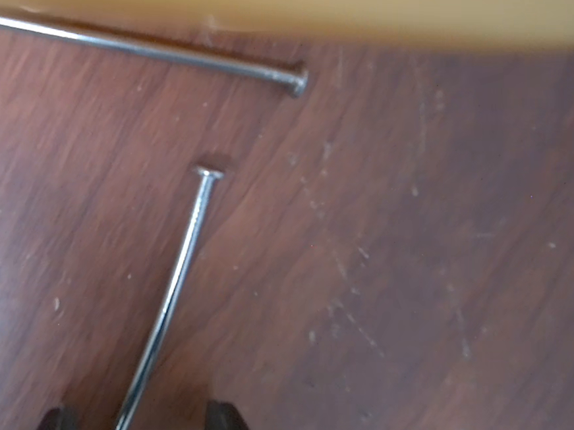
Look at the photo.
Q1. the depth at point (139, 161), in cm? Round it.
A1. 9

Q2. closer to camera: point (532, 424) or point (270, 384)?
A2. point (270, 384)

Q3. Which of point (416, 423) and point (185, 340) is at the front, depth-wise?
A3. point (185, 340)

Q4. Estimate how far from the lens point (480, 76) is. Give it in cm. Round it.
A4. 11

Q5. Tell me the distance between the camera and point (102, 103). Give it in cm. Round it.
A5. 8

Q6. what is distance between point (416, 423) and point (532, 424)
Give it in cm. Round it.
A6. 3

Q7. What's the distance between point (139, 161) and point (185, 340), in cm? Round it.
A7. 4

